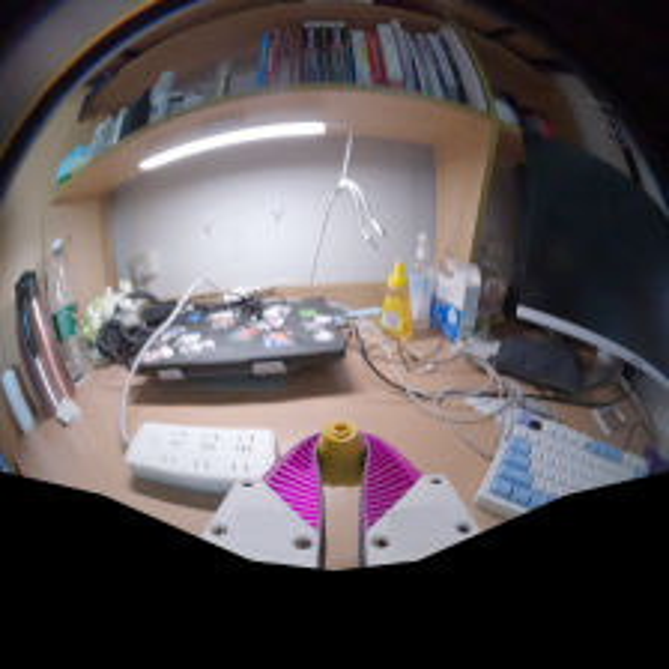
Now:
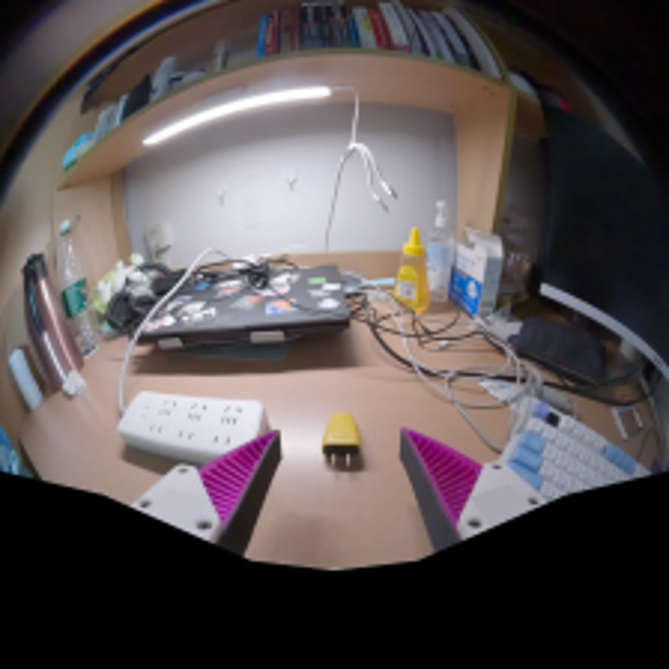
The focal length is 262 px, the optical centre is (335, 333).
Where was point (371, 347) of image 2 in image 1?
[364, 375]
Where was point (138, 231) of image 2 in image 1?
[125, 257]
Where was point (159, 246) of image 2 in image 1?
[145, 273]
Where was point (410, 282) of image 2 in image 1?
[395, 312]
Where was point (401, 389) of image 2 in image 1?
[396, 411]
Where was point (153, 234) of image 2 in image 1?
[140, 261]
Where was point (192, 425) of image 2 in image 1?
[206, 454]
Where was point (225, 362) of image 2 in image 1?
[225, 393]
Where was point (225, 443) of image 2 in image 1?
[244, 470]
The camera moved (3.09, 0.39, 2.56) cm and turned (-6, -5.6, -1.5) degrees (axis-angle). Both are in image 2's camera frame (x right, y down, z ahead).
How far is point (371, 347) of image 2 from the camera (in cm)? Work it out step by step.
In image 1: (364, 375)
Lens distortion: small
With the camera's turn undone = (364, 375) rotated by (6, 5.6, 1.5) degrees = (389, 349)
Shift in x = 389 - 371 = 18 px
Pixels from centre = 389 - 335 = 54 px
Depth = (focal length * move right - pixels from centre * move ahead) / shift = (262 * 3.09 - 54 * 2.56) / 18 = (809.58 - 138.24) / 18 = 671.34 / 18 = 37.3 cm
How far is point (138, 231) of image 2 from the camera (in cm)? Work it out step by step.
In image 1: (125, 257)
Lens distortion: too large to triangulate
Depth by eye ~ 66.6 cm
